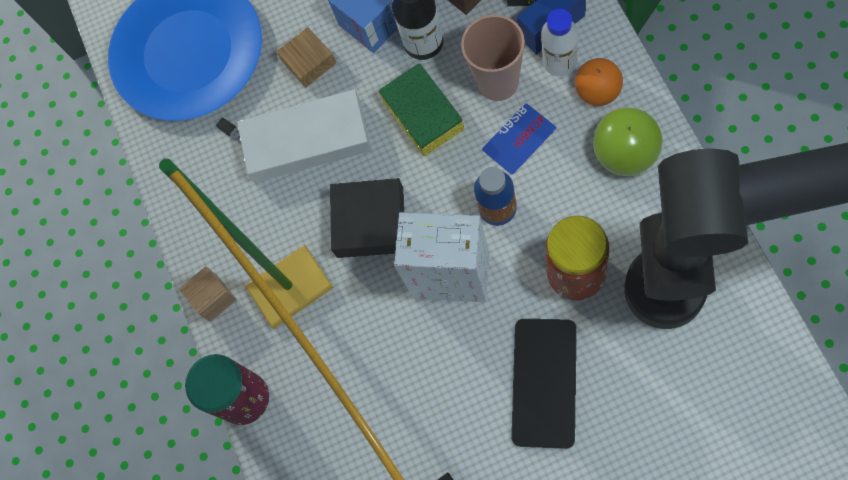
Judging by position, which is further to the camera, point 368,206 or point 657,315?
point 368,206

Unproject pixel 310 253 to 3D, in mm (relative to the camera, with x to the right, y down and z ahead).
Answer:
(-143, 17, 1315)

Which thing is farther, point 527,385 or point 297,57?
point 297,57

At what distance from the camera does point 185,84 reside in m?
1.420

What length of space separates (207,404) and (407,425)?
0.241 metres

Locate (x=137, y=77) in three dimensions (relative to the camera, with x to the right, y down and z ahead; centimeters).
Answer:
(-39.1, -22.2, 142.6)

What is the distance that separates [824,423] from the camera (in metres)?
1.189

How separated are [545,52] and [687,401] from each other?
1.513ft

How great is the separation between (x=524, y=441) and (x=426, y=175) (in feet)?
1.178

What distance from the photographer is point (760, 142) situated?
2.265m

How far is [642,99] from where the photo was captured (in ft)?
4.369

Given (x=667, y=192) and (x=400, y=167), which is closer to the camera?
(x=667, y=192)

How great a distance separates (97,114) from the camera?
2498 millimetres

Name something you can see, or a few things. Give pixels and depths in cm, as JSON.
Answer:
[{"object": "plug", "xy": [228, 128], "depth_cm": 138.8}, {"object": "cube", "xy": [207, 294], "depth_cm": 128.4}]

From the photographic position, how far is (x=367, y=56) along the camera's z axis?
1.401m

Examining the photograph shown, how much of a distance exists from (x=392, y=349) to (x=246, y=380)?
189mm

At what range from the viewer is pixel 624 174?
1269mm

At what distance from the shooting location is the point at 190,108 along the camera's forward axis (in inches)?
55.03
